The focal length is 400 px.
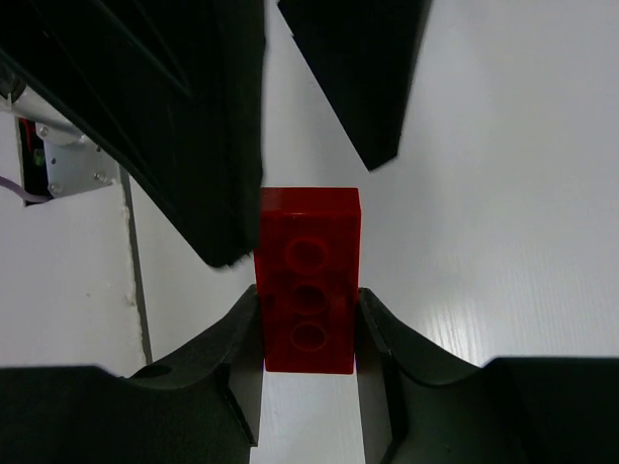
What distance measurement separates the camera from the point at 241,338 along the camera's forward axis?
0.308 feet

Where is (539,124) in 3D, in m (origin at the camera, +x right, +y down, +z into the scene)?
(0.188, -0.088, 0.320)

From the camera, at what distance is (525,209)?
0.321 metres

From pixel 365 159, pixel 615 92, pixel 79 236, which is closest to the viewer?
pixel 365 159

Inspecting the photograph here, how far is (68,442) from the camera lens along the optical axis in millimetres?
33

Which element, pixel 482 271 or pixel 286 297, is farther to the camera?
pixel 482 271

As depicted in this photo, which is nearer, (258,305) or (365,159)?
(258,305)

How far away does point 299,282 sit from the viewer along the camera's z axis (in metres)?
0.123

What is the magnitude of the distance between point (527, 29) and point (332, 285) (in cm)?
32.5

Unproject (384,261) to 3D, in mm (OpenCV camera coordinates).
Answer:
(66, 26, 348)

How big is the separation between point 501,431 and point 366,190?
322 mm

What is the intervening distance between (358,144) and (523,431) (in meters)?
0.135

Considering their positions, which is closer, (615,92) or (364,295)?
(364,295)

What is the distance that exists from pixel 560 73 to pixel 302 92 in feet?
0.715

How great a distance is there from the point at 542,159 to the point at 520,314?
128 millimetres

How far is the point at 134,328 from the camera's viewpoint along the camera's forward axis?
40.7 centimetres

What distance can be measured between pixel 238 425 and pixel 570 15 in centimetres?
39.1

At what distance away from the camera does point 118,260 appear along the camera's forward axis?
1.360 ft

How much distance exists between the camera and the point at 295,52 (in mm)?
377

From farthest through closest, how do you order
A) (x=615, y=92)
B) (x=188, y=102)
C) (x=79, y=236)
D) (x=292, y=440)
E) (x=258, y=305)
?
1. (x=79, y=236)
2. (x=292, y=440)
3. (x=615, y=92)
4. (x=258, y=305)
5. (x=188, y=102)

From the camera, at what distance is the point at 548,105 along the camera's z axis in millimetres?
319

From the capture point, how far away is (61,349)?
0.428m

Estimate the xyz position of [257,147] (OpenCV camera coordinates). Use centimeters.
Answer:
(-1.0, -1.6, 7.4)
